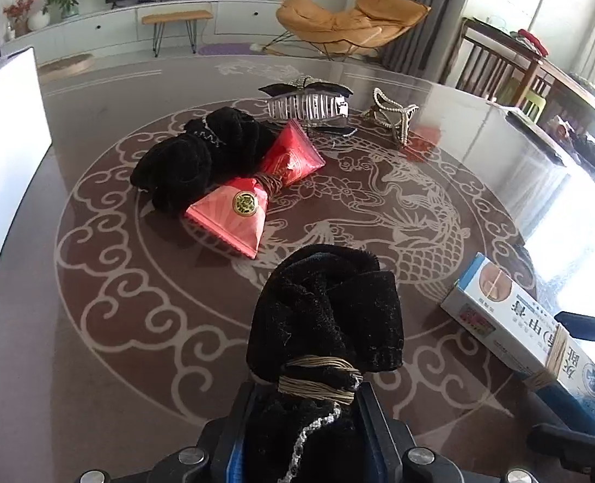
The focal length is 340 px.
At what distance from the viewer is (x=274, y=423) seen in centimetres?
8.7

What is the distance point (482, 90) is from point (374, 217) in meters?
2.333

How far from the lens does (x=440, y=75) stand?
2109 mm

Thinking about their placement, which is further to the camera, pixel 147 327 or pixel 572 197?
pixel 572 197

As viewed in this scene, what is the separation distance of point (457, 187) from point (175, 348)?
0.878 ft

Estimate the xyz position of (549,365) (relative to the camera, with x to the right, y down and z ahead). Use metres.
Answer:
(0.138, 0.060, 0.136)

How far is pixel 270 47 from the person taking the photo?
6.684 feet

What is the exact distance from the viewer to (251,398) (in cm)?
9.7

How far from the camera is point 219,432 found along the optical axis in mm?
83

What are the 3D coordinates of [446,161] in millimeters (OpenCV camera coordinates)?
(150, -88, 318)

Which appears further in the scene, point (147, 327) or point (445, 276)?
point (445, 276)

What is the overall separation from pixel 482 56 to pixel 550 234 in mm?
2198

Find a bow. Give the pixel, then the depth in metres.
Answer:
(255, 191), 0.183 metres

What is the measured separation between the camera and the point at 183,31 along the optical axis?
80.80 inches

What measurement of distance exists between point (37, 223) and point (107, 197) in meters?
0.053

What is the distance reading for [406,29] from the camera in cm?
178.3

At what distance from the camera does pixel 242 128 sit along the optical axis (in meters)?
0.208

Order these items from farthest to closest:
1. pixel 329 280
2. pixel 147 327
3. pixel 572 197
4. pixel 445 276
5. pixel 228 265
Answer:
pixel 572 197 > pixel 445 276 > pixel 228 265 > pixel 147 327 > pixel 329 280
